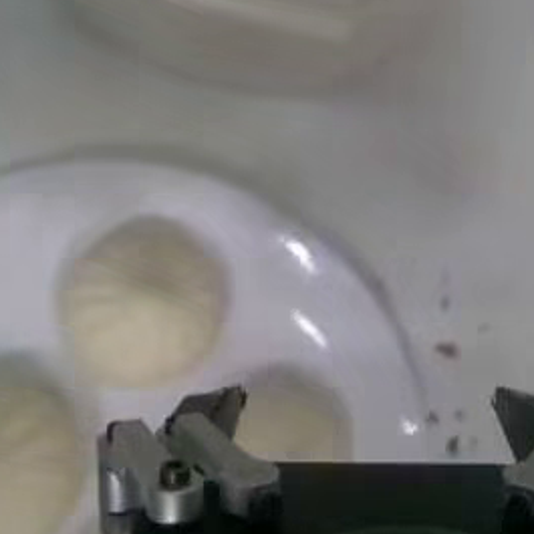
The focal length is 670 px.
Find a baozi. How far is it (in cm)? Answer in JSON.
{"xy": [146, 299], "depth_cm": 30.5}
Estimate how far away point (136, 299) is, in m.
0.304
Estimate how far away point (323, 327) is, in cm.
37.3
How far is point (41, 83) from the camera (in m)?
0.373
